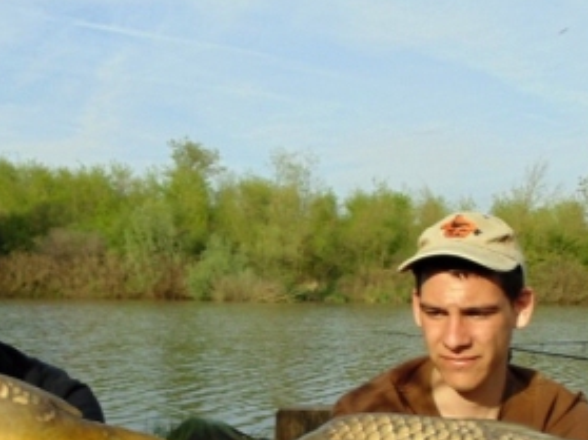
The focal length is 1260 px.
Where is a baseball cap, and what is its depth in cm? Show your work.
Pixel: (471, 243)
Opposite edges: (418, 241), (517, 243)
Size in the image = √((517 − 418)² + (243 − 241)²) = 99 px
Physical size ≈ 14.1 cm
Depth = focal length × physical size ÷ size in the image = 1260 × 14.1 ÷ 99 = 179.5 cm
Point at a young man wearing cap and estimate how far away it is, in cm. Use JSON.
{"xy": [454, 388], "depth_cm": 180.4}
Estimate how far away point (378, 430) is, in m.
1.375
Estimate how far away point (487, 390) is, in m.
1.803
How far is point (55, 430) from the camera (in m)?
1.404
